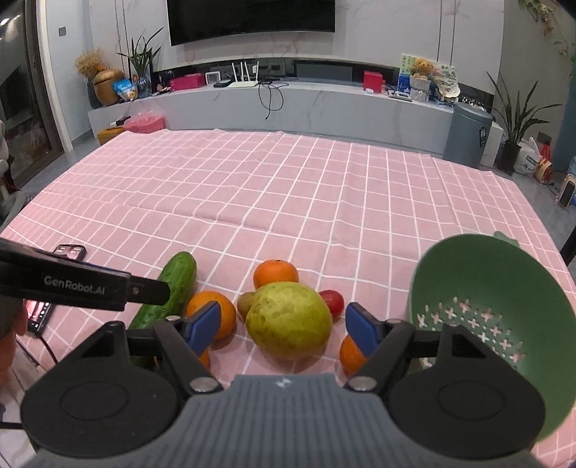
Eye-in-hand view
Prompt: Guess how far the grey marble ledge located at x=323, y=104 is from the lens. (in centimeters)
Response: 150.3 cm

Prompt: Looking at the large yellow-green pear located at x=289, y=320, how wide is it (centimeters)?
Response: 6.4 cm

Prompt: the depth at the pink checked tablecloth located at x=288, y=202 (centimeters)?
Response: 38.7 cm

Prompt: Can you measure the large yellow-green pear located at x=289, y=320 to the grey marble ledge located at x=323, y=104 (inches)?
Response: 63.6 in

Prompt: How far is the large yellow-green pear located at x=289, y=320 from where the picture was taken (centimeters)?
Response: 18.6 cm

